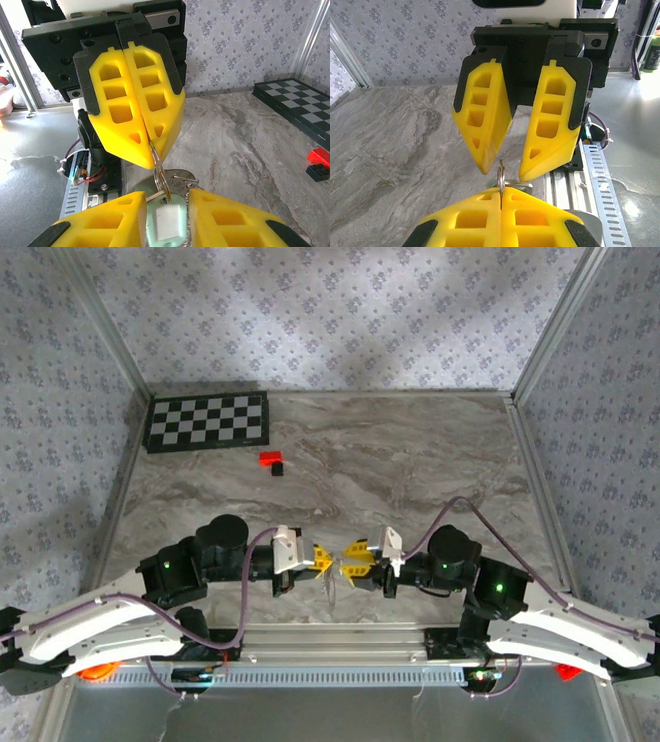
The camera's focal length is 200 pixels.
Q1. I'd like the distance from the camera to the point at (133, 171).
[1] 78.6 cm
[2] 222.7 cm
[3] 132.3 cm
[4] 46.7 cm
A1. 4

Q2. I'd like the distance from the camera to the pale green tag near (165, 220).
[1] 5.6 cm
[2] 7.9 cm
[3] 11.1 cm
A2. 3

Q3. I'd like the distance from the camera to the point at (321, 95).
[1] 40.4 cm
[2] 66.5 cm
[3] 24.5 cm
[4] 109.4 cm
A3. 2

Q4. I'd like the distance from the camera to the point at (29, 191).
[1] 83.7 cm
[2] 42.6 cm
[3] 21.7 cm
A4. 2

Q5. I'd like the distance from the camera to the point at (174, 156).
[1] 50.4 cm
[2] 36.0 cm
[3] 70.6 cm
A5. 1

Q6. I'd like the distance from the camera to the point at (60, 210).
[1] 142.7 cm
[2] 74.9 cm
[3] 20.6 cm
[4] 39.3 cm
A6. 4

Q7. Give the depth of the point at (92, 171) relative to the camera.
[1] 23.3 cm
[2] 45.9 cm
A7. 2

